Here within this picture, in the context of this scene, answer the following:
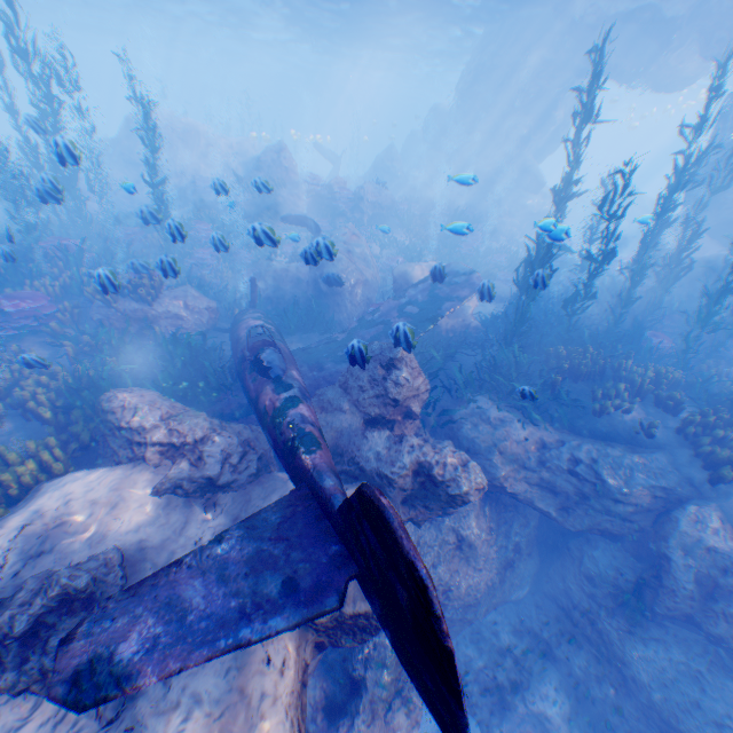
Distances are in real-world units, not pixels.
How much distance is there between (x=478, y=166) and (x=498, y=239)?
26.6 ft

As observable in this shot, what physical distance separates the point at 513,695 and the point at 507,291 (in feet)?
47.5

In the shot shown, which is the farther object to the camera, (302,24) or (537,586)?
(302,24)

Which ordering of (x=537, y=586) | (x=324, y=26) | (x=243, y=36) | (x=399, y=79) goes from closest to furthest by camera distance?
(x=537, y=586), (x=324, y=26), (x=243, y=36), (x=399, y=79)

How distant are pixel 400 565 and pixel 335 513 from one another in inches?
65.0

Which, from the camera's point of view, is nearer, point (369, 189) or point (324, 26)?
point (369, 189)

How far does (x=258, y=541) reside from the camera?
394cm

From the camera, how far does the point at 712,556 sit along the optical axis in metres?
7.17

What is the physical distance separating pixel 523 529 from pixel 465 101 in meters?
31.7

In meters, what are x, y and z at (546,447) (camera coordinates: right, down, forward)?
(4.38, 1.96, 8.89)

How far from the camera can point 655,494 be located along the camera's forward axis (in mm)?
7957

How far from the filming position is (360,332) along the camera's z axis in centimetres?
1045

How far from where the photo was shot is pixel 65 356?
948 centimetres

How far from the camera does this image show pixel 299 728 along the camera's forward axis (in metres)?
4.05

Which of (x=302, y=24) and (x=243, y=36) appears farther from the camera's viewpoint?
(x=243, y=36)

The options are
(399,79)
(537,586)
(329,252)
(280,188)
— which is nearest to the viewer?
(329,252)

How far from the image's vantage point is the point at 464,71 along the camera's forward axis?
28.2 metres

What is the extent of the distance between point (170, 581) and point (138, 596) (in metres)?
0.27

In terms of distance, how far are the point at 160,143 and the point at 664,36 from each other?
2354cm

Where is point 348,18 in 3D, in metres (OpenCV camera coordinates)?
(-1.34, -26.14, 27.56)

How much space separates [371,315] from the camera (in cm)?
1093

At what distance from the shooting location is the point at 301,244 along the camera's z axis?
20.2m

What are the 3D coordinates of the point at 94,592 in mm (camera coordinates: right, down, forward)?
(-3195, 2657, 4305)
